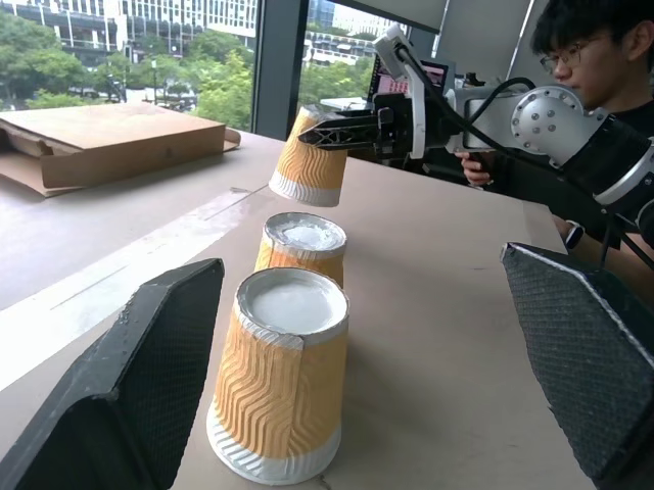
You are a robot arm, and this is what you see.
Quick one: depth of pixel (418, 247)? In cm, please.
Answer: Estimated at 43.6 cm.
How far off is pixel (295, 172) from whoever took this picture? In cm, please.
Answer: 38.6 cm.
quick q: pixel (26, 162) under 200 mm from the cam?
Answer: No
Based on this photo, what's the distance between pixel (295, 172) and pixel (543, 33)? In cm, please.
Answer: My estimate is 70.0 cm.
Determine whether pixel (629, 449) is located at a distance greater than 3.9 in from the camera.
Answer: No
